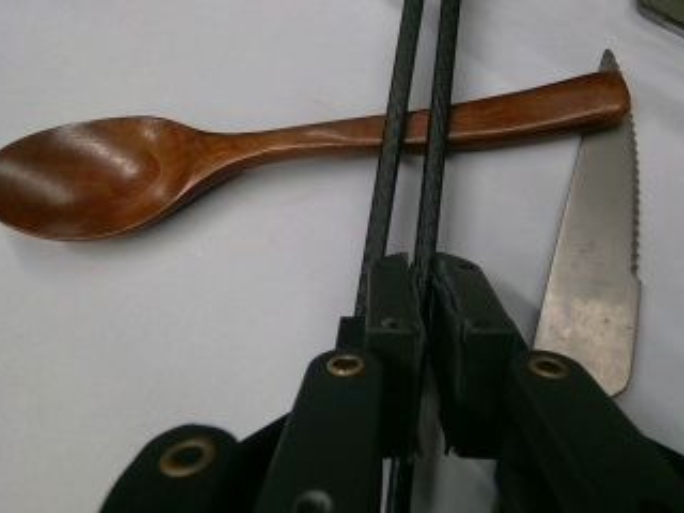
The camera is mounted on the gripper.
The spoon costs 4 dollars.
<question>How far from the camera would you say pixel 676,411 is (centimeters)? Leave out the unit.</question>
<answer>9.1</answer>
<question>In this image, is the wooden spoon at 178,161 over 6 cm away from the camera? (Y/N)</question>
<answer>Y</answer>
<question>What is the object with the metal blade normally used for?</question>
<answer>It is normally used for cutting things, such as food.</answer>
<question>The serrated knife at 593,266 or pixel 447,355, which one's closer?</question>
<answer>pixel 447,355</answer>
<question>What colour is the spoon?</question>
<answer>The spoon is brown.</answer>
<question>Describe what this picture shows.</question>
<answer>A brown wooden spoon lies across a serrated metal blade on a pale surface, with two thin dark sticks and a black gripper in front.</answer>
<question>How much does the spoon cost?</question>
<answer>4 dollars</answer>
